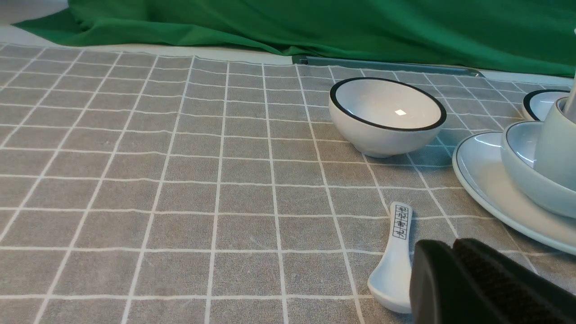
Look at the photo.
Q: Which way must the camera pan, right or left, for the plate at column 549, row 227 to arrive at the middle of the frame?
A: right
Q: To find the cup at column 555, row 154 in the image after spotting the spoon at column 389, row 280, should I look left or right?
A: right
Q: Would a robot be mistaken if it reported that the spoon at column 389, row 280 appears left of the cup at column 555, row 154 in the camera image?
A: no
